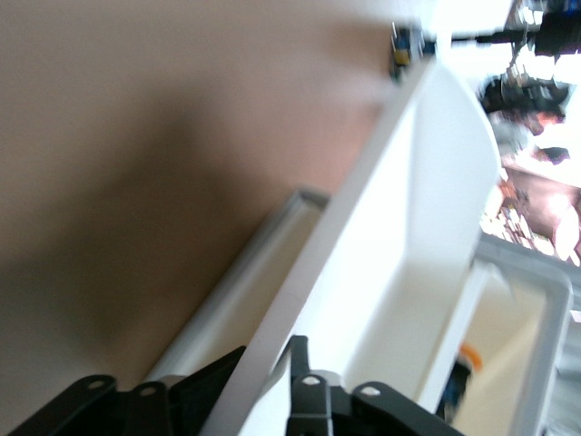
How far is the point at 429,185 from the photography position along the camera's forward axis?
0.886 ft

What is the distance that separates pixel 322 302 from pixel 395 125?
12.7 cm

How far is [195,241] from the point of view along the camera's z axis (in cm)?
32.3

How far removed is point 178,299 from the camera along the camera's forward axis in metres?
0.332

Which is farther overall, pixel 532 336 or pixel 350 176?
pixel 532 336

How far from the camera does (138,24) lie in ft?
0.682

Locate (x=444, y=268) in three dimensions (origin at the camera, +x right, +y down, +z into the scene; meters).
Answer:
(0.142, 0.044, 0.329)

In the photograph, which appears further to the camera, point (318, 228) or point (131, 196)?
point (131, 196)

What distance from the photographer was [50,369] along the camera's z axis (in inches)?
9.62

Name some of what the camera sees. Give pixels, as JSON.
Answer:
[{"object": "wall", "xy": [363, 209]}]

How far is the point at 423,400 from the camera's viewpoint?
0.277 metres

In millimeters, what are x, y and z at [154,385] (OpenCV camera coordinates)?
(-45, 53, 114)

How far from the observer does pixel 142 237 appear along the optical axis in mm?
271

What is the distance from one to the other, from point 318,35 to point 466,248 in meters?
0.256

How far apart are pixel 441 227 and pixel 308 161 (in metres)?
0.196

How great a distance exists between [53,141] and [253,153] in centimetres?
18.1

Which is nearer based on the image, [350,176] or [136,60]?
[350,176]

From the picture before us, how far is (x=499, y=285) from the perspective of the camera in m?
0.349
